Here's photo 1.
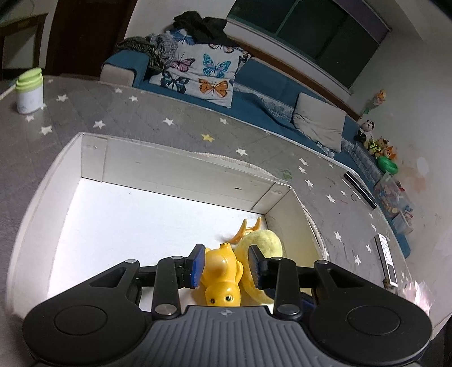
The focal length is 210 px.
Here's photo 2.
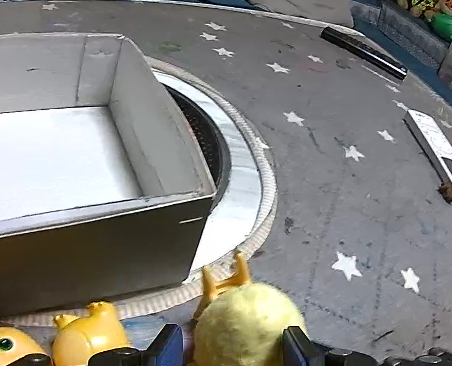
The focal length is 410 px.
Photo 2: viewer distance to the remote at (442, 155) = 0.45 metres
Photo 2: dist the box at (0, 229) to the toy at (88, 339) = 0.06 metres
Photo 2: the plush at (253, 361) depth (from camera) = 0.14 metres
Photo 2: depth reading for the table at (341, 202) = 0.34 metres
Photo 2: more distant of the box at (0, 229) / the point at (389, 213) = The point at (389, 213)
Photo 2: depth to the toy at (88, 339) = 0.16 metres
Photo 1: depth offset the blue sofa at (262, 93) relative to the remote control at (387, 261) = 1.36 metres
